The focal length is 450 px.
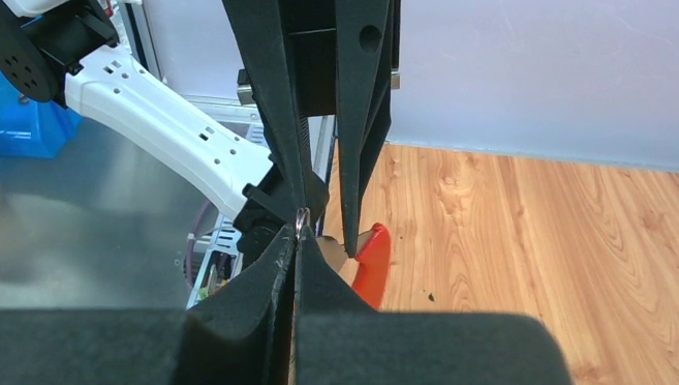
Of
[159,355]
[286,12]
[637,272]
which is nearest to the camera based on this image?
[159,355]

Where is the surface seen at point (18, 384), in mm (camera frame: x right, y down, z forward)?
(-22, 13, 29)

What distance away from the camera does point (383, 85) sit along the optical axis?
0.587 ft

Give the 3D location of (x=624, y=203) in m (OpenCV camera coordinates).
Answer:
(0.389, 0.014, 0.627)

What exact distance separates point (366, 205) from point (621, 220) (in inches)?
13.27

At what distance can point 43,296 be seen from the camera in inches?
18.45

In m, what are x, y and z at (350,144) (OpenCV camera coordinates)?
(0.004, -0.018, 0.163)

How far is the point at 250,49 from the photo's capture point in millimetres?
155

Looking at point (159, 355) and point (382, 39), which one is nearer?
point (159, 355)

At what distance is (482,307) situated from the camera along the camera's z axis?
503 millimetres

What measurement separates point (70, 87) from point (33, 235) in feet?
0.813

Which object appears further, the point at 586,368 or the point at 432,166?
the point at 432,166

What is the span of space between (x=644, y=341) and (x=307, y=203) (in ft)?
1.597

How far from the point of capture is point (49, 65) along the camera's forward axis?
1.189 feet

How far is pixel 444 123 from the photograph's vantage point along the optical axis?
72.0 cm

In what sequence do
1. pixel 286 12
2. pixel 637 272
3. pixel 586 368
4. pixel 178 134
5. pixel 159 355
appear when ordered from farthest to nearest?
pixel 637 272
pixel 586 368
pixel 178 134
pixel 286 12
pixel 159 355

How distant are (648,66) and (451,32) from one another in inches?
10.86

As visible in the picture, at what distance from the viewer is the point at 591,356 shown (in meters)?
0.474

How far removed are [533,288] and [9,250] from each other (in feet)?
2.017

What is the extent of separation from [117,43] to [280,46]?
32.3 centimetres

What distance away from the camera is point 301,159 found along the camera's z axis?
166 millimetres

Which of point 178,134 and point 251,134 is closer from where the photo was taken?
point 178,134

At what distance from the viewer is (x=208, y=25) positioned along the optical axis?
0.632m
